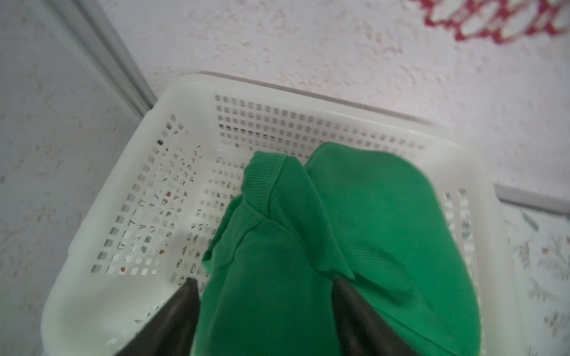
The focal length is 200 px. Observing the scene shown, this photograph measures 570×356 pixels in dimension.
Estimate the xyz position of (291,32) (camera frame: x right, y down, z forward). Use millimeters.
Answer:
(24, -134, 198)

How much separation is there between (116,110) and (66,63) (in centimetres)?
8.0

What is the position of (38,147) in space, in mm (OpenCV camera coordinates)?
(-255, -30, 221)

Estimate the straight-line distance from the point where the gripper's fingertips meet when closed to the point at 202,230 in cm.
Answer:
19.3

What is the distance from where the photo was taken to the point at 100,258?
0.182 metres

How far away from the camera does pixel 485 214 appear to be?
7.09 inches

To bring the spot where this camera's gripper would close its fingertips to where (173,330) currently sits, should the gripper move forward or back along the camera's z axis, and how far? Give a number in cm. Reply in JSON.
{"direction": "back", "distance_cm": 2.4}

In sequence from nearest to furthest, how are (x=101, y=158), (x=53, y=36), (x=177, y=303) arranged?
(x=177, y=303)
(x=53, y=36)
(x=101, y=158)

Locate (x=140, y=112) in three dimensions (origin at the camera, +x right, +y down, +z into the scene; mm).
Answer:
(-209, -99, 328)

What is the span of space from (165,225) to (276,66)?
0.224m

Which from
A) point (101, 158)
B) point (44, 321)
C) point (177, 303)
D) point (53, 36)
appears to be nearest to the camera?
point (177, 303)

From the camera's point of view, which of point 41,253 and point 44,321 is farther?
point 41,253

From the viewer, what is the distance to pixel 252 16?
0.631ft

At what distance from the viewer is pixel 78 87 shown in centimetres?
24.8

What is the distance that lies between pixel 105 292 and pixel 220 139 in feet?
0.661

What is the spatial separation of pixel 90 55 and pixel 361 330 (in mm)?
355

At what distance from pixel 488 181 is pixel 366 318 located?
224mm

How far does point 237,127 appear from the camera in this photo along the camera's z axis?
0.270 m

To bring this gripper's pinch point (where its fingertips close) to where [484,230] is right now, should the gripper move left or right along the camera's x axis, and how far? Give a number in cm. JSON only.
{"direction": "right", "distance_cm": 19.2}

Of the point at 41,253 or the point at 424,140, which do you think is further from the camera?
the point at 41,253

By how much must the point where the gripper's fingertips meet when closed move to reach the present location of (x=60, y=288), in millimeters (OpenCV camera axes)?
(-159, 30, 59)

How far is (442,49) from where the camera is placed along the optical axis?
18.2 cm

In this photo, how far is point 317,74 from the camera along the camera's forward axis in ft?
0.756

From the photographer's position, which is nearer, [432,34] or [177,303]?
[177,303]

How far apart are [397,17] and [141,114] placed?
361 mm

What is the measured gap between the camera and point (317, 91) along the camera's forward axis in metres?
0.249

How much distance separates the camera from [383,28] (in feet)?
0.581
